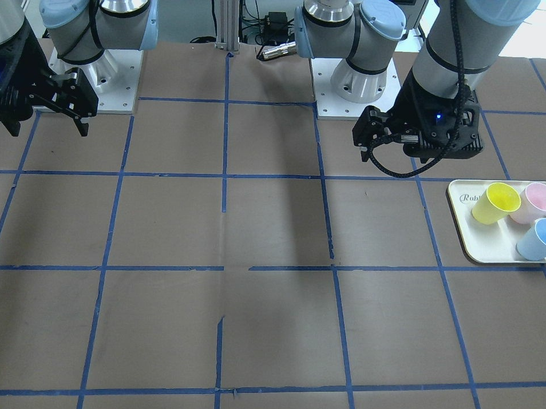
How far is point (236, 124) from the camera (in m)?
1.049
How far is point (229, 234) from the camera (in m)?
0.898
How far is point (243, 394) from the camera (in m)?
0.731
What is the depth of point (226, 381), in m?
0.741
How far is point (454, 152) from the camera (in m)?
0.445
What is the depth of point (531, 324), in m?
0.826
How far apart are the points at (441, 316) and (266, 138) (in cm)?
58.0
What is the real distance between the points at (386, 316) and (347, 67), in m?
0.637
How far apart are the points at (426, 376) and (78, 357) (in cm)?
66.3
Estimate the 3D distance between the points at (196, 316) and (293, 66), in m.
0.771
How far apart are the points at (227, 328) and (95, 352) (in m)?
0.253
